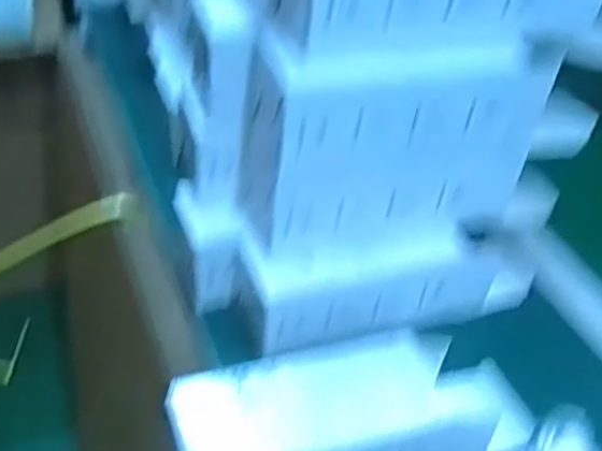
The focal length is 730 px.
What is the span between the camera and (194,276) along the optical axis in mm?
575

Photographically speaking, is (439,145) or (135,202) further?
(135,202)

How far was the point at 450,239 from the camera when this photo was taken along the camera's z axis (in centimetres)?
56.1

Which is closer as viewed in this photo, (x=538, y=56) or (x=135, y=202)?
(x=538, y=56)

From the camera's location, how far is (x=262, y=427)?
0.53 metres

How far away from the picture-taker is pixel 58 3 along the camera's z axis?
1190mm

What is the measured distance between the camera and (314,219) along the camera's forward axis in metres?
0.53

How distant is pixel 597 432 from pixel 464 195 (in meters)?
0.22

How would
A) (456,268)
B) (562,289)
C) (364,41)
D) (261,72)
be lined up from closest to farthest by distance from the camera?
(364,41) < (261,72) < (456,268) < (562,289)

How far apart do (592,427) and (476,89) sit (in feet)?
0.94

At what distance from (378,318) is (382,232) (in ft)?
0.23

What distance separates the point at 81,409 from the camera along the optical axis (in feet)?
4.35

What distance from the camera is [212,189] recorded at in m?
0.57

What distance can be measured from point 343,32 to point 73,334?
1.06m

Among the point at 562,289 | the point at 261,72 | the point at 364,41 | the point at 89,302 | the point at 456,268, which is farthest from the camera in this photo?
the point at 89,302

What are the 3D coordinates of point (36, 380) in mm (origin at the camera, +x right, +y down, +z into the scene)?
(-508, 296, 1327)

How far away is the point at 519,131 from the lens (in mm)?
525

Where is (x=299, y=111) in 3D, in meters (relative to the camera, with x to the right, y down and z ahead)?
(-0.002, -0.070, 0.467)

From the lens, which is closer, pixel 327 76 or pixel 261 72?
pixel 327 76

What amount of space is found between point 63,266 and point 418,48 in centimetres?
103.9

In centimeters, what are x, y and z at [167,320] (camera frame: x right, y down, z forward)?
(-11.3, 8.0, 59.6)

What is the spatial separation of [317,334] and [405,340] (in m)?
0.08

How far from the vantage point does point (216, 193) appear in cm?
57.5
